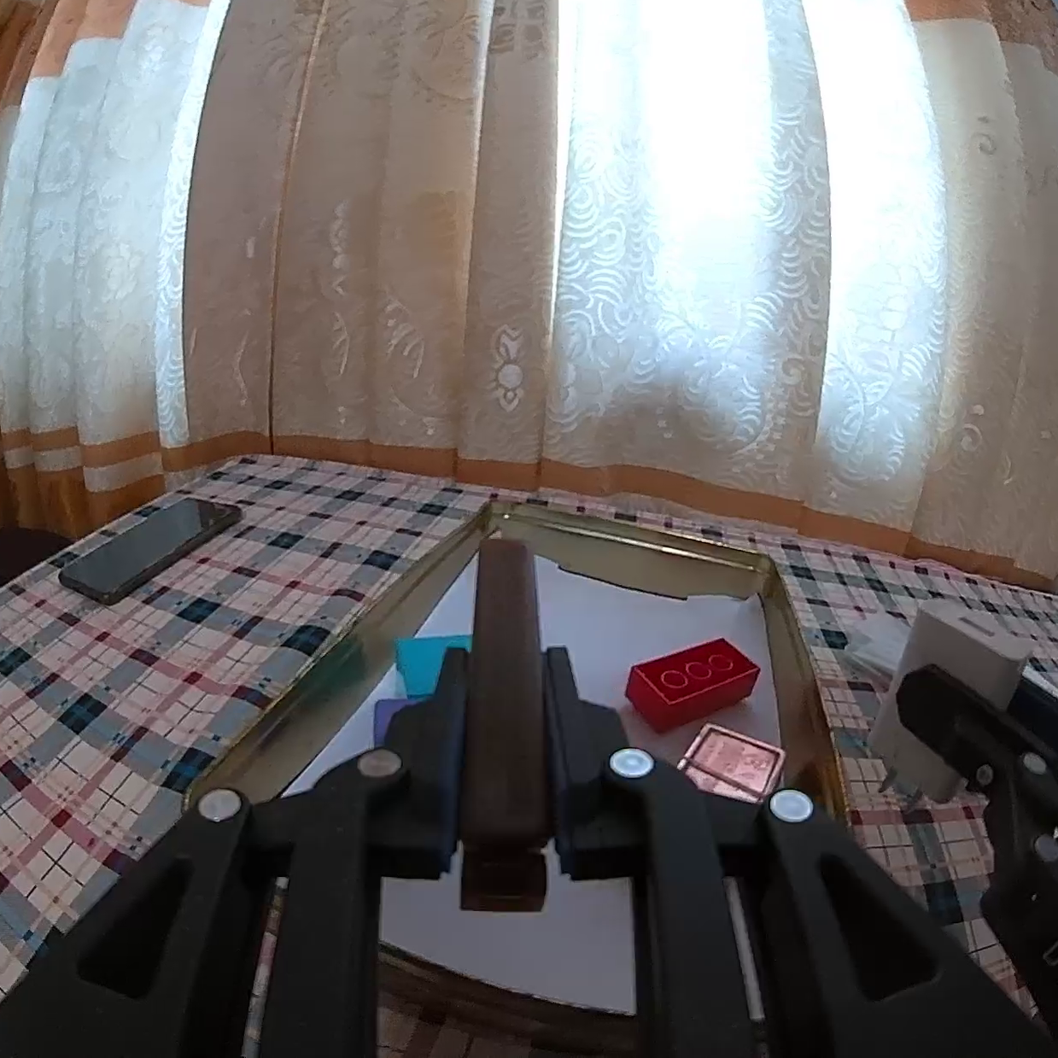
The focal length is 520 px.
[request] Would sliding the black phone a little leftward in the image bring it nearer to the red brick at [693, 680]?
[reply] no
[request] If the arm was aimed at the red brick at [693, 680] but stopped at the black phone, on which side of its target did it miss, left or right?
[reply] left
[request] If the long dark brown wooden bar and the red brick at [693, 680] swapped places, would the long dark brown wooden bar end up closer to the camera than it is now?
[reply] no
